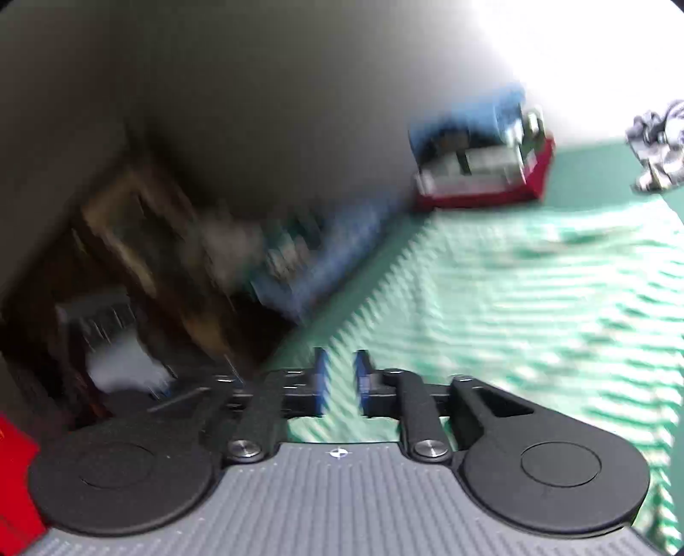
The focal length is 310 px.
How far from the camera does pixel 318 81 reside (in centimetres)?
80.6

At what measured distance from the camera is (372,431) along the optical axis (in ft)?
1.080

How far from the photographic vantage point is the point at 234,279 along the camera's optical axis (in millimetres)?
1235

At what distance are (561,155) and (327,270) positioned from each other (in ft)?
2.004

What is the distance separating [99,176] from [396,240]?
2.701 meters

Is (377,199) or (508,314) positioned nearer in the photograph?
(508,314)

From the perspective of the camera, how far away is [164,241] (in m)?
2.663

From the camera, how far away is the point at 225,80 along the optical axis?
39.99 inches

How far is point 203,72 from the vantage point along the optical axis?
1042mm

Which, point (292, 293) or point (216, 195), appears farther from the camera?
point (216, 195)

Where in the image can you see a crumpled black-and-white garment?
(658,146)

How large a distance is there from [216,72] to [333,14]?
640 millimetres

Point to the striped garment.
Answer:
(535,300)

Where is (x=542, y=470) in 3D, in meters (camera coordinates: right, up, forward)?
(0.037, -0.035, 0.041)

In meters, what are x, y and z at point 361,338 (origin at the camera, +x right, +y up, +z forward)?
(0.035, -0.097, 0.485)

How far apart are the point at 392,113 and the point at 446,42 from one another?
267 mm

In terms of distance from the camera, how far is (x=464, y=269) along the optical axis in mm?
453

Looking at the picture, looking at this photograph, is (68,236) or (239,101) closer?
(239,101)

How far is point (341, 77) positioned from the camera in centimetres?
75.7
